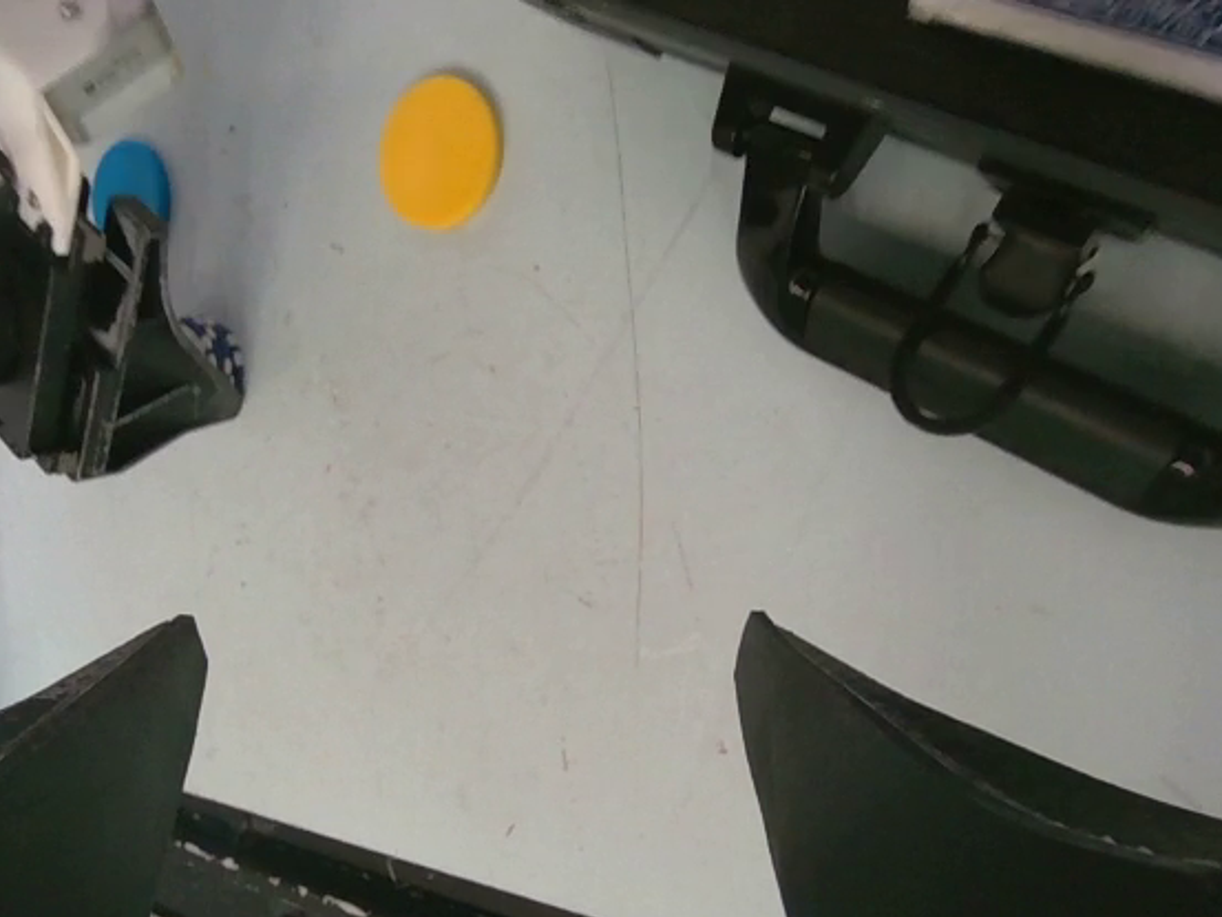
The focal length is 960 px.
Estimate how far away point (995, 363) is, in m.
0.219
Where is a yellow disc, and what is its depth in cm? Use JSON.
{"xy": [438, 160], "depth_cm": 32.7}
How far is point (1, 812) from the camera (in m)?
0.085
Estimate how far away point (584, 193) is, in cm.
30.1
